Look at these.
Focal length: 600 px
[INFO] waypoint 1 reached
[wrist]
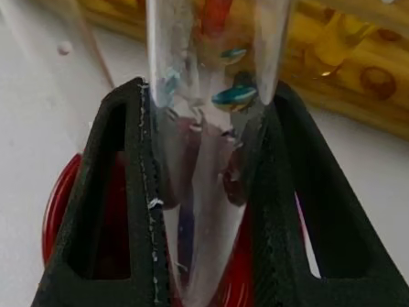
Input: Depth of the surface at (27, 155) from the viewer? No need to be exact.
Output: 275 mm
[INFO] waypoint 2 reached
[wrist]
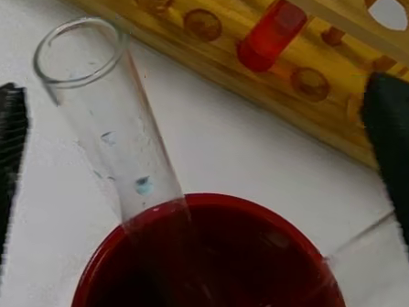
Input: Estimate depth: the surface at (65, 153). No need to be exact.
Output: 264 mm
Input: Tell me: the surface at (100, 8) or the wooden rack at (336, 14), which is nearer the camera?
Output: the wooden rack at (336, 14)
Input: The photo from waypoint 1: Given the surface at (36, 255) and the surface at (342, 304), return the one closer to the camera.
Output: the surface at (342, 304)
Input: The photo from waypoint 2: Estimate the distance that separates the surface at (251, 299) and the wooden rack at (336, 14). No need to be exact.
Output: 107 mm
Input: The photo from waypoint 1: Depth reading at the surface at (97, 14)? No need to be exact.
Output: 296 mm
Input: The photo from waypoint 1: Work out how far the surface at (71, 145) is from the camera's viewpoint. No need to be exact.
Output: 280 mm
